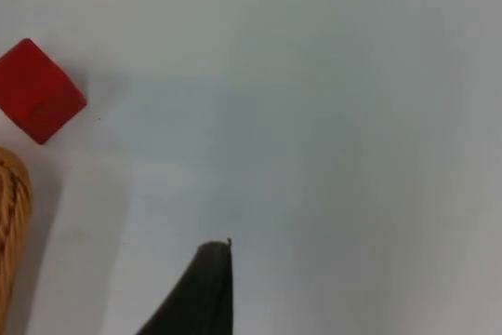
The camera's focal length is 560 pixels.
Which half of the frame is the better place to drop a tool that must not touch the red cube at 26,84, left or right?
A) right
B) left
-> A
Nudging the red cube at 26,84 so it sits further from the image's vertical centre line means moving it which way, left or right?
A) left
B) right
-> A
